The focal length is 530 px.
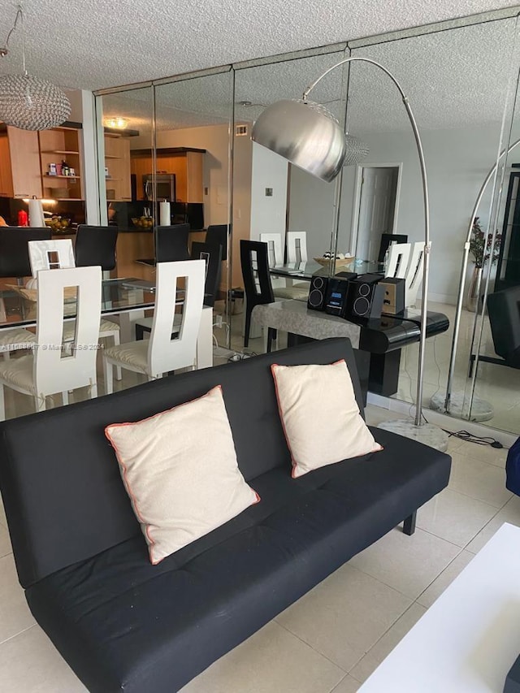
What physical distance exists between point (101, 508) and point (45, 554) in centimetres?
20

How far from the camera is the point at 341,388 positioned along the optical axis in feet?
7.29

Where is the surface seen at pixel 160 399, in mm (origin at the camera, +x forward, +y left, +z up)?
(1829, 342, -181)

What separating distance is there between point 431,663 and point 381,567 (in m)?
0.91

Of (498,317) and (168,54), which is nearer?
(498,317)

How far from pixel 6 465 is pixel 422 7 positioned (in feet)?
10.1

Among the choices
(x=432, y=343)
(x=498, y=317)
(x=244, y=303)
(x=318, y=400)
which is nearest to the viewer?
(x=318, y=400)

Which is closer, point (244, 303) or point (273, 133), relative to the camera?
point (273, 133)

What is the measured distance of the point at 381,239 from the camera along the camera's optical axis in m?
3.71

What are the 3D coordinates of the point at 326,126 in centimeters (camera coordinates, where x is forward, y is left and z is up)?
(172, -21, 71)

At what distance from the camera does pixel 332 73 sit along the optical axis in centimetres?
384

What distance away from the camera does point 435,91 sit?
3434 millimetres

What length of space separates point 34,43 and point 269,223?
7.16 ft

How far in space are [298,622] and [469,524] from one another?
103 cm

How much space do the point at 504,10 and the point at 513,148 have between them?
2.36 ft

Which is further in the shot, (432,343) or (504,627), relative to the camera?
(432,343)

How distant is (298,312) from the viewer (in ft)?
12.3

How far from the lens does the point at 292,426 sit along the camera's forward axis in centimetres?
209

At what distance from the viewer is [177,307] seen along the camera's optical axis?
4.66 metres

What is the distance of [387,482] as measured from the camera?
6.65 feet

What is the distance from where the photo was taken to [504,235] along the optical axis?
10.5 ft

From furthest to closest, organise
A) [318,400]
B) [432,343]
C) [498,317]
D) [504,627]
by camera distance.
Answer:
[432,343]
[498,317]
[318,400]
[504,627]

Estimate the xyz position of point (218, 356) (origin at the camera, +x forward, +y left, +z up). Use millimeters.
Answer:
(4875, 375, -89)
